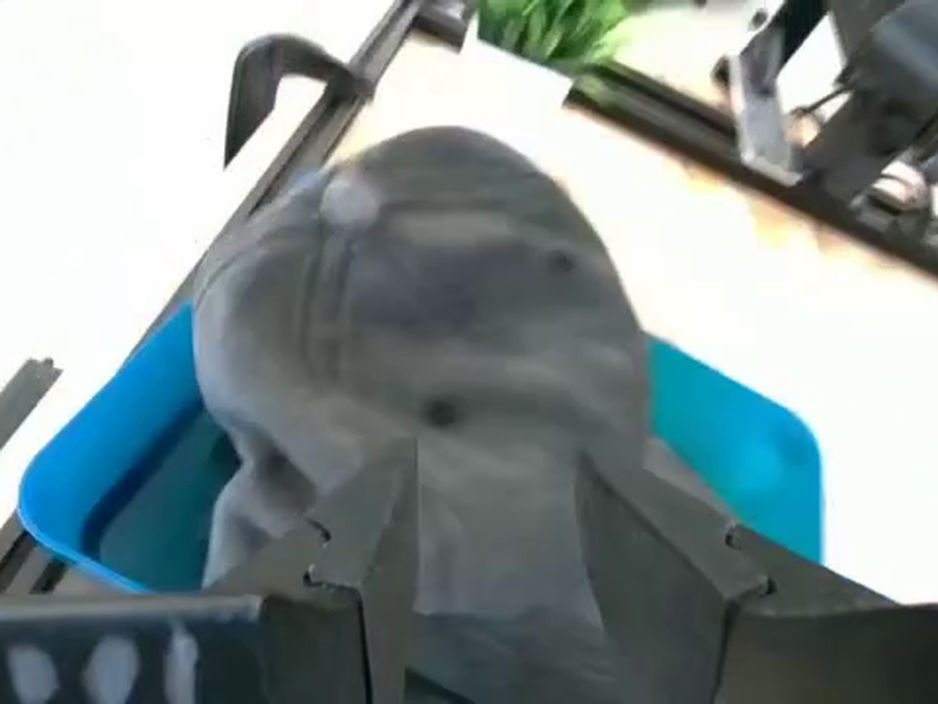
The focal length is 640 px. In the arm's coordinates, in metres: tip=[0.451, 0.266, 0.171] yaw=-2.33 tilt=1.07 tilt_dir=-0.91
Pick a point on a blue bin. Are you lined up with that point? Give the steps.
Blue bin: at (124, 480)
Spot straight below the gripper: (364, 683)
Error right in the picture ≈ -0.094 m
Error up in the picture ≈ 0.056 m
Picture right, in the arm's axes = (cos(yaw), sin(yaw)) = (cos(-2.33), sin(-2.33)) = (-0.688, -0.725)
Picture up, in the arm's axes = (-sin(yaw), cos(yaw)) = (0.725, -0.688)
Move = error right * picture right + error up * picture up = -0.094 * (-0.688, -0.725) + 0.056 * (0.725, -0.688) = (0.105, 0.030) m
New position = tip + move = (0.451, 0.266) + (0.105, 0.030) = (0.556, 0.296) m
Distance to move = sqrt(0.105^2 + 0.030^2) = 0.109 m
Lined up (within 0.02 m)? 0.109 >= 0.02, so no
